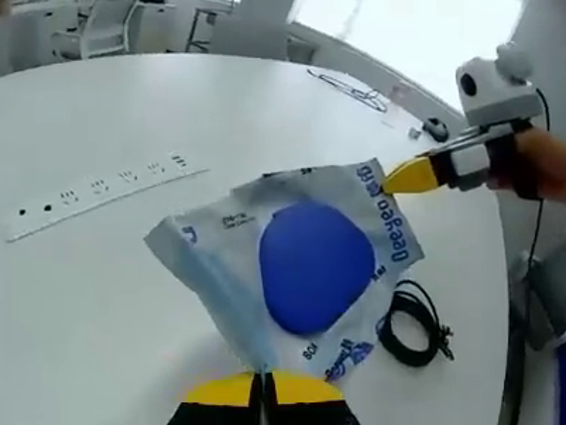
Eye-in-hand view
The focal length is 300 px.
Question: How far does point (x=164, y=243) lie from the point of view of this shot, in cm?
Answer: 11.9 cm

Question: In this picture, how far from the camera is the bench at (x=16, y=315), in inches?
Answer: 6.5 in

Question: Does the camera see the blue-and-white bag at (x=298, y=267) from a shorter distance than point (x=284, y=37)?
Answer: Yes

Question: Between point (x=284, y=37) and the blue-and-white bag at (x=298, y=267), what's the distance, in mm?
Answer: 1675 mm

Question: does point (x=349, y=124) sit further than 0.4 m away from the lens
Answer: Yes

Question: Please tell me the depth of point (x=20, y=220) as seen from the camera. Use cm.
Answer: 22.9 cm

